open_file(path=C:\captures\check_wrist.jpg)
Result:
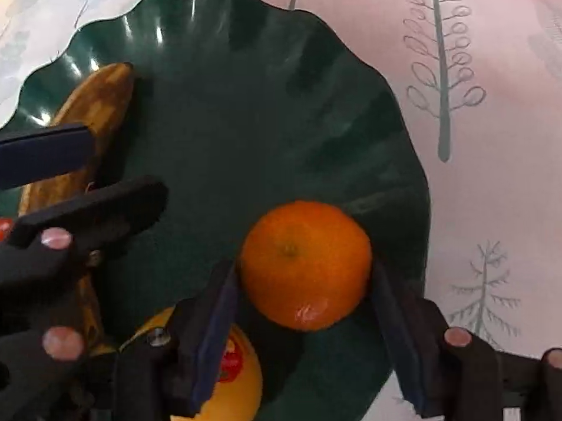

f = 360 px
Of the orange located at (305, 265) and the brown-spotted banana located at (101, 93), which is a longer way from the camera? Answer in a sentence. Checking the orange located at (305, 265) against the brown-spotted banana located at (101, 93), the farther from the camera turns out to be the brown-spotted banana.
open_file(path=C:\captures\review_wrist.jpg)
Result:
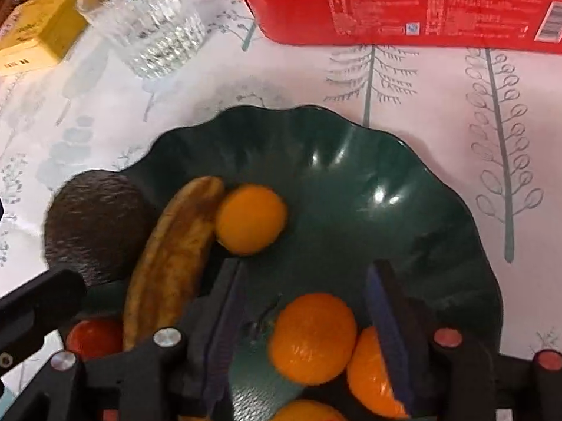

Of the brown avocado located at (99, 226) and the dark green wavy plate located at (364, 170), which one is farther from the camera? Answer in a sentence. Between the dark green wavy plate located at (364, 170) and the brown avocado located at (99, 226), the greater distance from the camera belongs to the dark green wavy plate.
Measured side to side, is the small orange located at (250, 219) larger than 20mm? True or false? true
